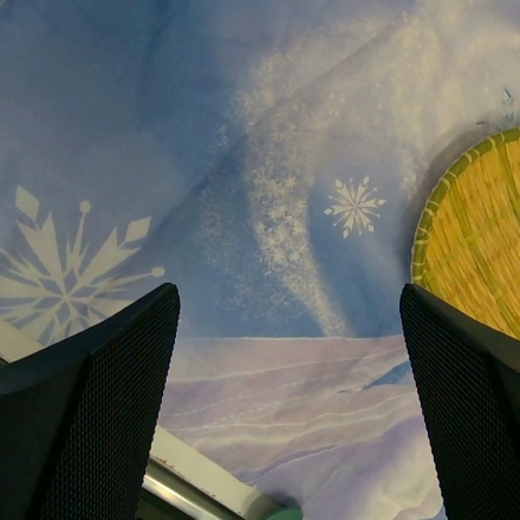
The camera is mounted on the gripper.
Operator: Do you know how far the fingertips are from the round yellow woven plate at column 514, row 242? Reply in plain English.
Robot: The distance separating the round yellow woven plate at column 514, row 242 from the fingertips is 257 millimeters.
